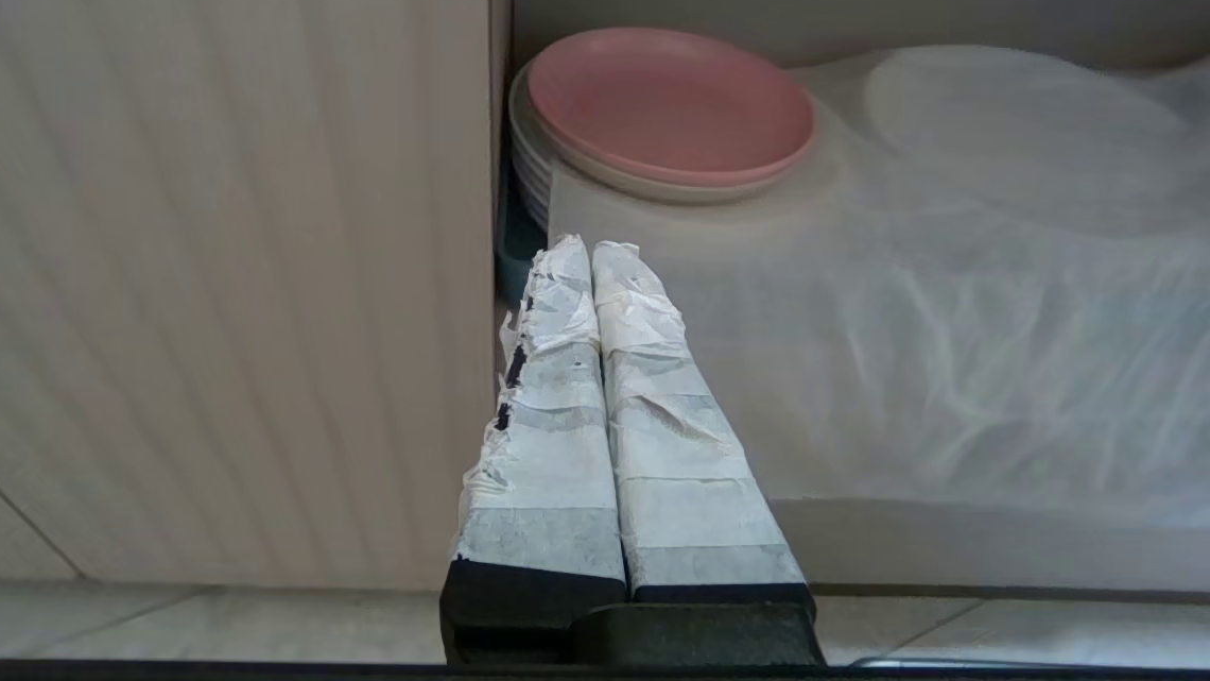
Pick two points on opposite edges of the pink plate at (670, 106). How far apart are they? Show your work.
Actual span ≈ 18.9 cm
Edge pixels: (530, 74), (810, 138)
Span in the image = √((810 − 530)² + (138 − 74)²) = 287 px
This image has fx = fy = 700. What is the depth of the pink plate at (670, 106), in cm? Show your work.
Depth = focal length × actual span ÷ span in the image = 700 × 18.9 ÷ 287 = 46.1 cm
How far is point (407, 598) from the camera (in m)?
0.657
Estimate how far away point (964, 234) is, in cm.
43.2
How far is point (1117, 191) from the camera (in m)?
0.464
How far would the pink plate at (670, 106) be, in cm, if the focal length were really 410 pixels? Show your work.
Depth = focal length × actual span ÷ span in the image = 410 × 18.9 ÷ 287 = 27.0 cm
